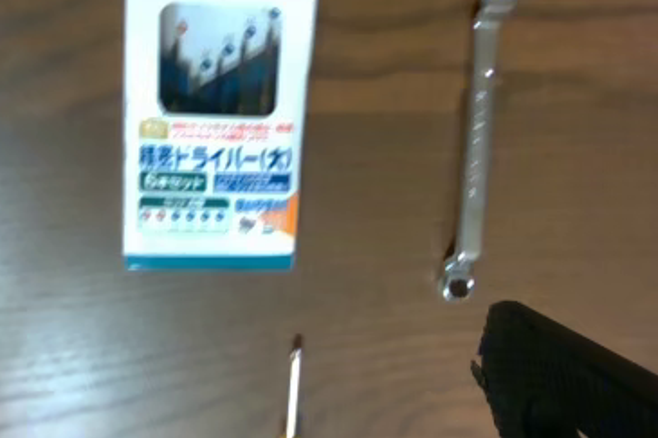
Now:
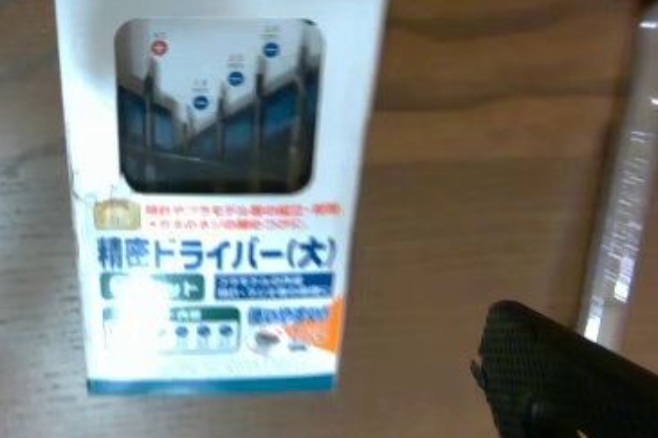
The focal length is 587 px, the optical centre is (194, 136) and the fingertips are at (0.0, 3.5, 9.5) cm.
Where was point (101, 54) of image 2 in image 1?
[151, 23]
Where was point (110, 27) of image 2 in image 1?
[158, 7]
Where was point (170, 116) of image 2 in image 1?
[188, 71]
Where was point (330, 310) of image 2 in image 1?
[288, 203]
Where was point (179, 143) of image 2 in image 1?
[193, 86]
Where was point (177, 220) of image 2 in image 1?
[191, 134]
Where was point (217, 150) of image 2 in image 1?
[216, 91]
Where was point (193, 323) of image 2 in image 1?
[198, 210]
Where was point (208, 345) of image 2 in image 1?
[207, 226]
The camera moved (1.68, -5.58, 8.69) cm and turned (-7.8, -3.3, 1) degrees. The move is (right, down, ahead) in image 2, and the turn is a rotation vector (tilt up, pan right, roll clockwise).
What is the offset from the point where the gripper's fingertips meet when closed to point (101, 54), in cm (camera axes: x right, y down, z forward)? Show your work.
Match in image 1: (151, 23)
Lens distortion: small
Without the rotation = (151, 23) rotated by (7.8, 3.3, -1) degrees = (181, -62)
Shift in y = -62 - 54 = -116 px
Pixels from centre = -62 - 136 = -198 px
Depth = (focal length * move down - pixels from centre * move ahead) / shift = (587 * (-5.58) - (-198) * 8.69) / (-116) = (-3275.46 - (-1720.62)) / (-116) = -1554.84 / (-116) = 13.4 cm
Right of the camera = (x - centre x) * depth / focal length = (101 - 194) * 13.4 / 587 = -2.1 cm
Down from the camera = (y - centre y) * depth / focal length = (54 - 136) * 13.4 / 587 = -1.9 cm
Offset = (right, down, depth) - fingertips = (-2.1, -1.9, 13.4) - (0.0, 3.5, 9.5) = (-2.1, -5.4, 3.9) cm
Between the fingers? no
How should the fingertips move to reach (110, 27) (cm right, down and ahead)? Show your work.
Match in image 1: (158, 7)
Lens distortion: small
Without the rotation = (158, 7) rotated by (7.8, 3.3, -1) degrees = (188, -79)
Shift in y = -79 - 27 = -106 px
Pixels from centre = -79 - 136 = -215 px
Depth = (focal length * move down - pixels from centre * move ahead) / shift = (587 * (-5.58) - (-215) * 8.69) / (-106) = (-3275.46 - (-1868.35)) / (-106) = -1407.11 / (-106) = 13.3 cm
Right of the camera = (x - centre x) * depth / focal length = (110 - 194) * 13.3 / 587 = -1.9 cm
Down from the camera = (y - centre y) * depth / focal length = (27 - 136) * 13.3 / 587 = -2.5 cm
Offset = (right, down, depth) - fingertips = (-1.9, -2.5, 13.3) - (0.0, 3.5, 9.5) = (-1.9, -6.0, 3.8) cm
Between the fingers? no
